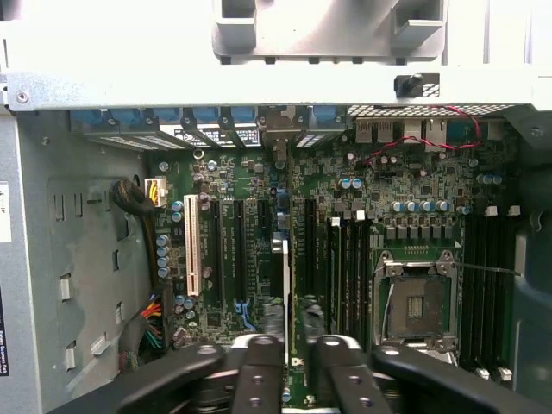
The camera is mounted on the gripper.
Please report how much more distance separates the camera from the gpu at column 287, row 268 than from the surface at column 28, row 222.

Approx. 7.5cm.

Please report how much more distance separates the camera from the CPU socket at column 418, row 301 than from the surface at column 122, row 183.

Approx. 7.1cm.

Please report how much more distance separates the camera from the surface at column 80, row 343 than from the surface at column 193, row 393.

Approx. 10.1cm.

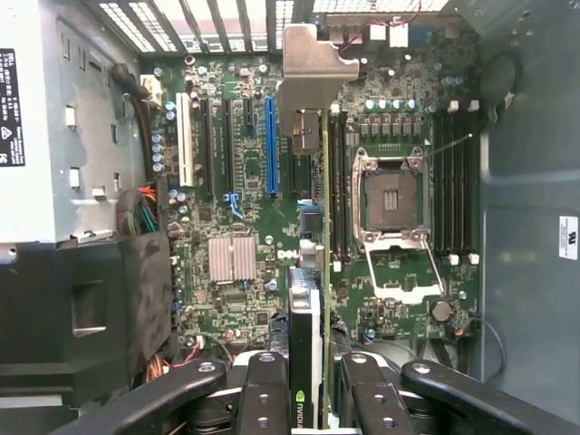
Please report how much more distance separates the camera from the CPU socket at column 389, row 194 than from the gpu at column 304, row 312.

Approx. 22.9cm.

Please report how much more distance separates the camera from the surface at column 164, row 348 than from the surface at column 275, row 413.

Approx. 24.4cm.

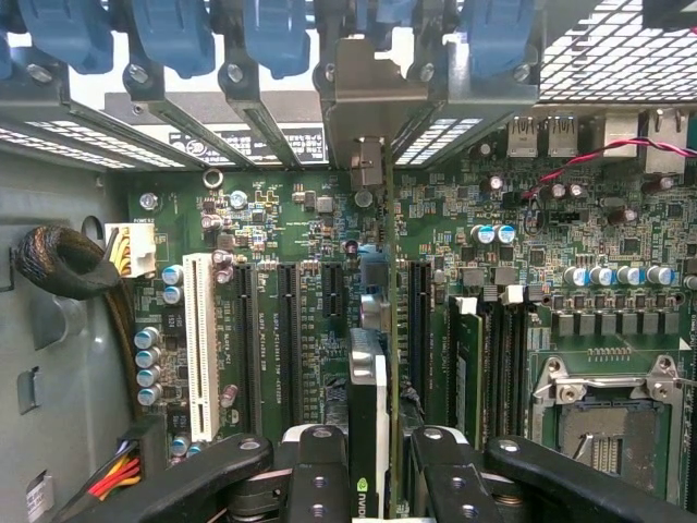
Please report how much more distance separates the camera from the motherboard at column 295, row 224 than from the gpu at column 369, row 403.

Approx. 7.1cm.

